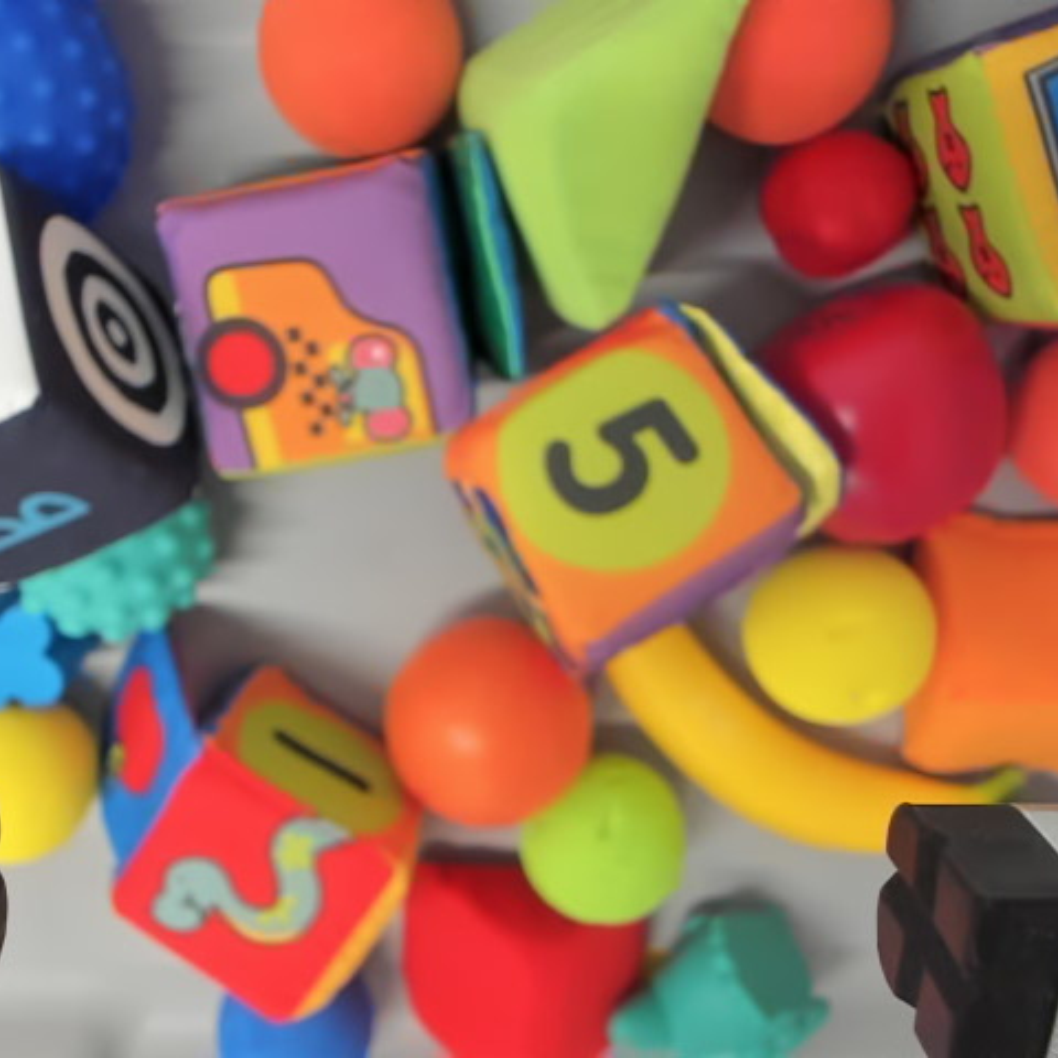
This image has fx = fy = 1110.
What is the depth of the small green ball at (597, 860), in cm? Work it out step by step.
Physical size ≈ 5.9 cm
Edge pixels: (552, 904), (671, 789)
Size in the image = sqrt((671 - 552)^2 + (904 - 789)^2) = 165 px
Distance = focal length * physical size / size in the image = 1110 * 5.9 / 165 = 39.7 cm
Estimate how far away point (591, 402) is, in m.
0.312
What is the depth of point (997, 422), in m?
0.342
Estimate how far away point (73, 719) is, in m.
0.413
